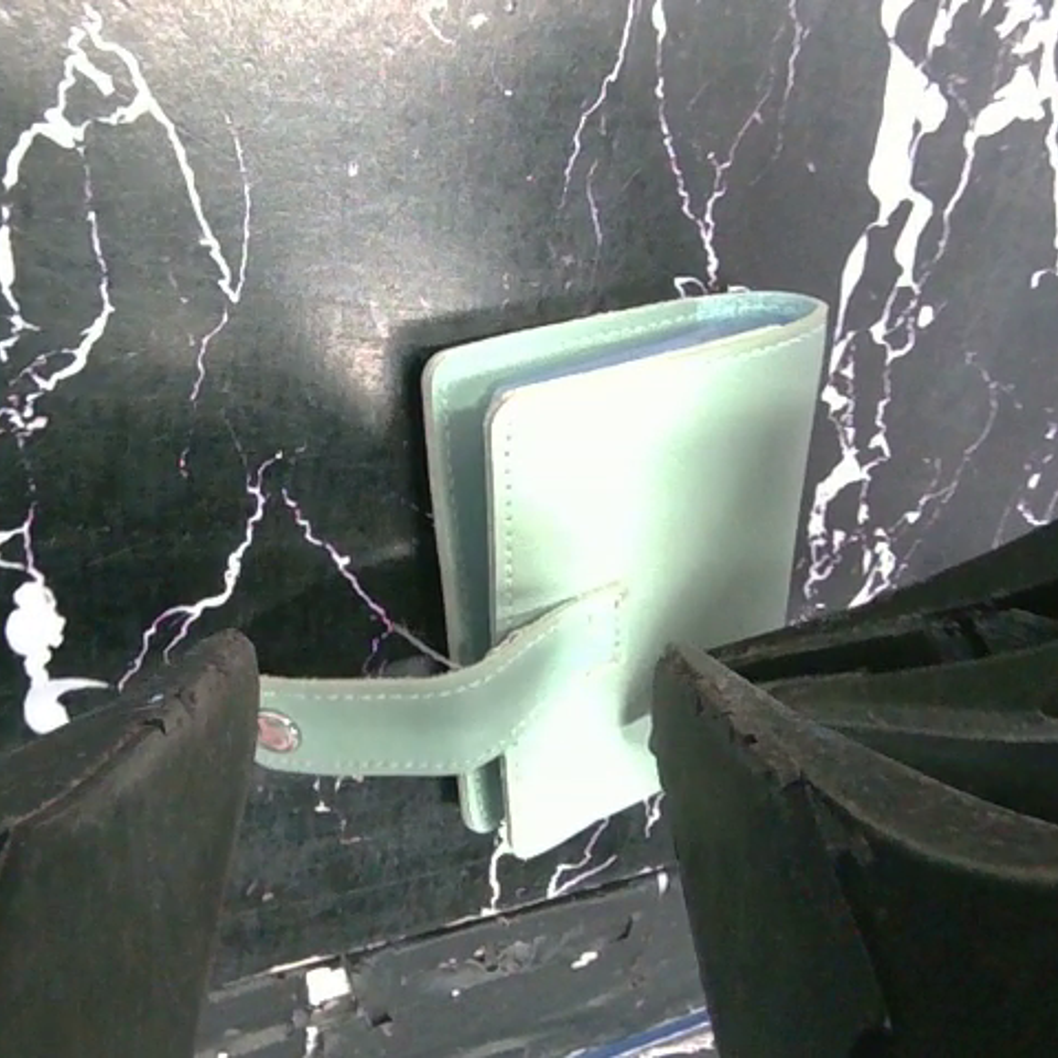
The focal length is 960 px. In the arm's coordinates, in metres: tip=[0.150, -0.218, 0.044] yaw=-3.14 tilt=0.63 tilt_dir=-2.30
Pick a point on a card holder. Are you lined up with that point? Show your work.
Card holder: at (622, 419)
Where the gripper would land, going straight down: (376, 570)
Error right in the image ≈ 0.041 m
Error up in the image ≈ 0.028 m
Image right, in the arm's axes = (cos(yaw), sin(yaw)) = (cos(-3.14), sin(-3.14)) = (-1.000, -0.002)
Image up, in the arm's axes = (-sin(yaw), cos(yaw)) = (0.002, -1.000)
Move = error right × image right + error up × image up = 0.041 × (-1.000, -0.002) + 0.028 × (0.002, -1.000) = (-0.041, -0.028) m
New position = tip + move = (0.150, -0.218) + (-0.041, -0.028) = (0.109, -0.246) m
Distance to move = √((-0.041)² + (-0.028)²) = 0.050 m
Lined up (within 0.02 m)? 0.050 ≥ 0.02, so no
